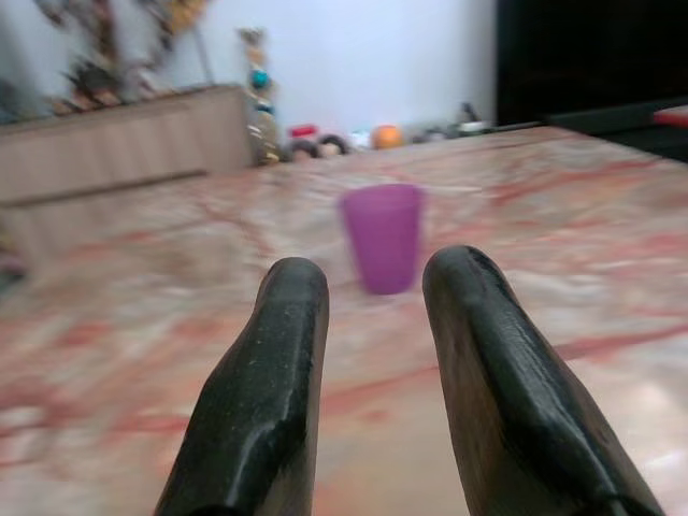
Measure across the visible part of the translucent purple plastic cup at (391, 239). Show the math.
True size ≈ 6.0 cm
Opposite edges: (348, 239), (419, 239)
Size in pixels = 419 - 348 = 71 px
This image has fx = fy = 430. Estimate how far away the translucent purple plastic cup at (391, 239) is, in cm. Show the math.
Depth = focal length · true size / size in pixels = 430 · 6.0 / 71 = 36.3 cm
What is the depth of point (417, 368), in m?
0.291
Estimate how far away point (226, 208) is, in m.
0.722
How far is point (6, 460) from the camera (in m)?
0.270
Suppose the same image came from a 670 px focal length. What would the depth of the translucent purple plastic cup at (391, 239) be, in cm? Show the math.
Depth = focal length · true size / size in pixels = 670 · 6.0 / 71 = 56.6 cm
